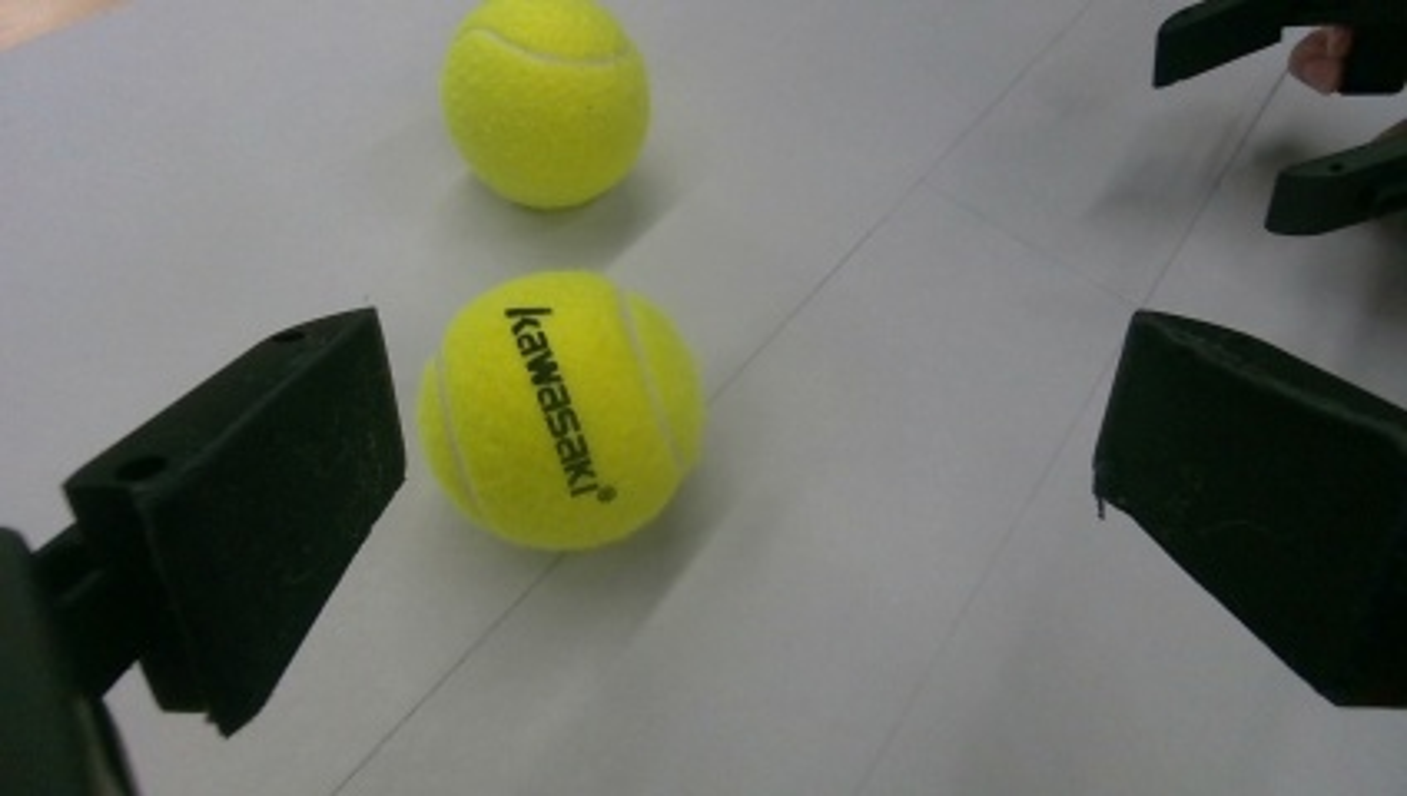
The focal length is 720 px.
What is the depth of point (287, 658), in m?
0.070
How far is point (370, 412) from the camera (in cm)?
8.4
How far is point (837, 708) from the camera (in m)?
0.177
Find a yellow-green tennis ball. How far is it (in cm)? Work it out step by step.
Pixel: (545, 87)
Endpoints: (443, 104), (648, 104)
Apparent span = 648 − 443 = 205 px
Real span ≈ 6.3 cm
Depth = focal length × real span / apparent span = 720 × 6.3 / 205 = 22.1 cm
